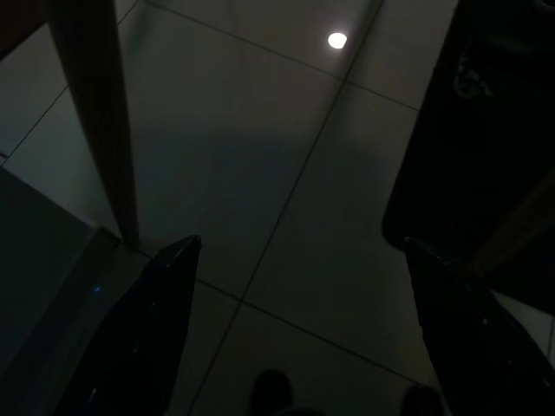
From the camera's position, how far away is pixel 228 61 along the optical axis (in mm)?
878

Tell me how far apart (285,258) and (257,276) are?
0.07 metres

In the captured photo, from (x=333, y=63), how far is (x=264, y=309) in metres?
0.62

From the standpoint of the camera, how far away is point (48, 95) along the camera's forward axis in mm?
824

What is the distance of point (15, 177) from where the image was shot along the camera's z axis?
15.81 inches

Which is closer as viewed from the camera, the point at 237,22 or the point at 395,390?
the point at 395,390

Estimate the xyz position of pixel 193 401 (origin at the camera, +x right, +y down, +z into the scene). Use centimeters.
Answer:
(-15.4, 34.5, 62.4)

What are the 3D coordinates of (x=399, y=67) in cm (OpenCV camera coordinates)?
(30.3, -35.8, 90.4)

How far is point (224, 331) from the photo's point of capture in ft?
2.19

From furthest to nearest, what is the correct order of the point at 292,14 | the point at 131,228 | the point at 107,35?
1. the point at 292,14
2. the point at 131,228
3. the point at 107,35

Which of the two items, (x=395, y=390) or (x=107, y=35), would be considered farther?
(x=395, y=390)

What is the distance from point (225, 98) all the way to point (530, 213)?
65.7 cm

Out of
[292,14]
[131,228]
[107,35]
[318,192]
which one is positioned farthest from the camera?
[292,14]

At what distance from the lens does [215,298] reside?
0.69 meters

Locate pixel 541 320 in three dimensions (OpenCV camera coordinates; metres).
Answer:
(0.534, 0.233, 0.723)

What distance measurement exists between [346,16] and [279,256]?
67.0cm

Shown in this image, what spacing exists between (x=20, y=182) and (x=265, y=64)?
2.081ft

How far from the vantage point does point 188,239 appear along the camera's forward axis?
0.11 metres

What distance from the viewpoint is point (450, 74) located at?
2.951 feet

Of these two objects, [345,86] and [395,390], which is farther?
[345,86]

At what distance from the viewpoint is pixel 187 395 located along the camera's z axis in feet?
2.05

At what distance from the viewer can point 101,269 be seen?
26.34 inches

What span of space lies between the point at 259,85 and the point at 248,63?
68 mm
